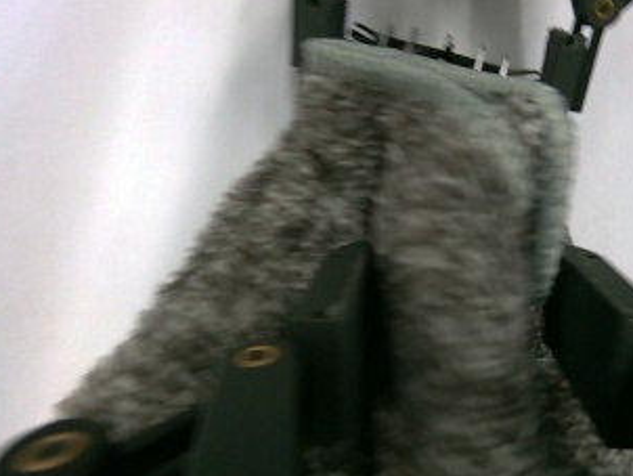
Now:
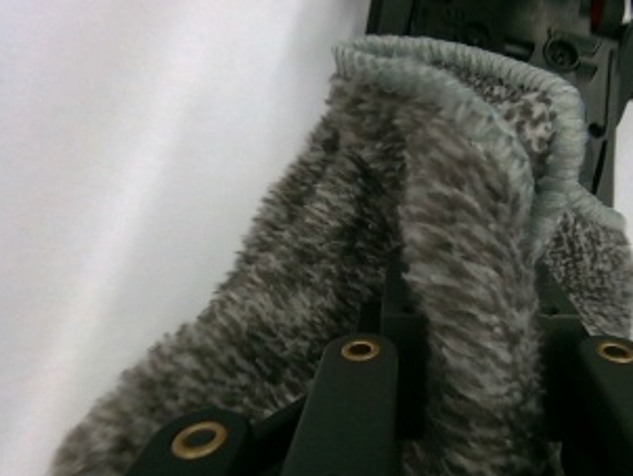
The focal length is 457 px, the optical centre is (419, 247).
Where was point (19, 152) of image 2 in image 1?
out of view
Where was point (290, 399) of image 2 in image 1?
out of view
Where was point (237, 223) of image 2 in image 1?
hidden
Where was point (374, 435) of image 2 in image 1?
on the gripper
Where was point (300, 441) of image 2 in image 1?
on the gripper
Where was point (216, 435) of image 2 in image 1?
on the gripper
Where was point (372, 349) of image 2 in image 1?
on the gripper
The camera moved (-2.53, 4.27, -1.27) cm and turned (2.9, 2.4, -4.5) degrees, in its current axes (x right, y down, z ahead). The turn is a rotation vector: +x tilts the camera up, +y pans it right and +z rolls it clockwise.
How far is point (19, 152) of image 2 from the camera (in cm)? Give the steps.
Match in image 1: out of view, so can't triangulate
Depth ≈ 14.4 cm
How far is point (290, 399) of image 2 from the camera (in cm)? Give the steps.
Match in image 1: out of view, so can't triangulate
Depth ≈ 10.0 cm
